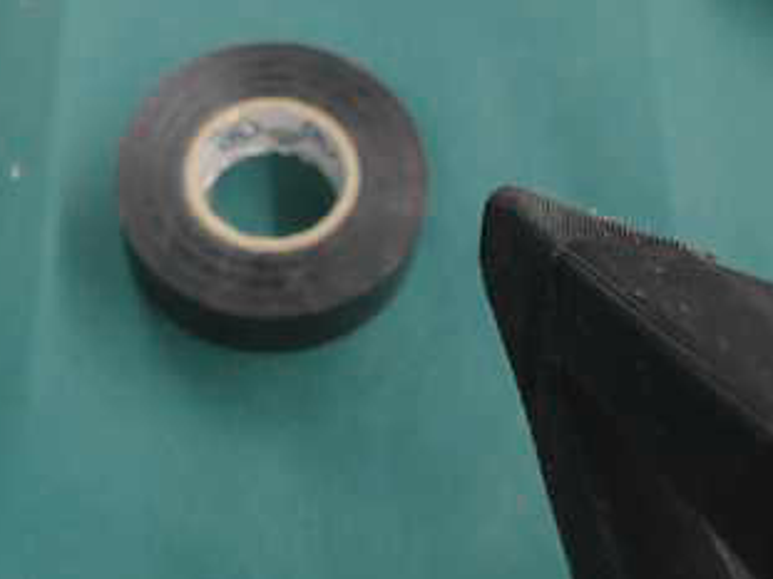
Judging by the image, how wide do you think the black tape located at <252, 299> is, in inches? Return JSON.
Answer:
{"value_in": 2.5}
